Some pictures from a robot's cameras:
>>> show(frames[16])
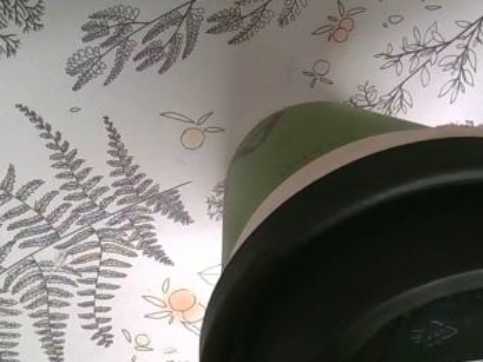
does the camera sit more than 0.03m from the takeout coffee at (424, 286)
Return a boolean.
true

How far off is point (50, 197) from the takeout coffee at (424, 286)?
about 0.160m

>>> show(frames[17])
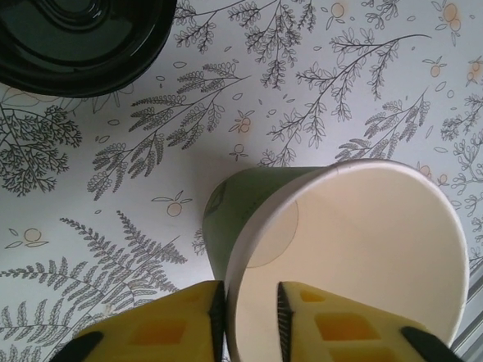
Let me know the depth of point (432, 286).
about 0.117m

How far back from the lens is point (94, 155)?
about 0.170m

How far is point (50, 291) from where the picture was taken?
about 0.172m

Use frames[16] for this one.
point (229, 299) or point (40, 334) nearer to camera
point (229, 299)

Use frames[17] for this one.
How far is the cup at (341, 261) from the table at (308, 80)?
about 0.112m

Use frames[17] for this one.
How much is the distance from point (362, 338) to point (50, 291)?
about 0.168m

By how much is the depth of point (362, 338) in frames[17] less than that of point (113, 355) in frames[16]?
0.153m

